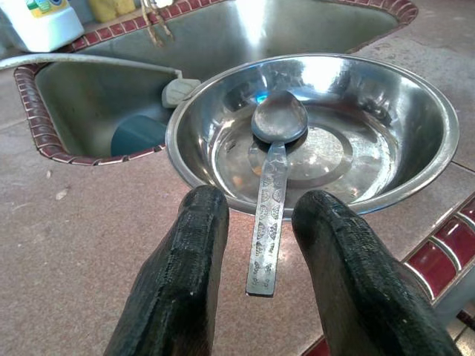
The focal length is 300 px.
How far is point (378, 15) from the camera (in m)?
0.381
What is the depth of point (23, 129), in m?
0.260
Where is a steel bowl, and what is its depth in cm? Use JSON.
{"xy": [381, 137], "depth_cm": 18.2}
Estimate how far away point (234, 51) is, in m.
0.577
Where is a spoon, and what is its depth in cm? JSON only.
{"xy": [279, 118], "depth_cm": 19.2}
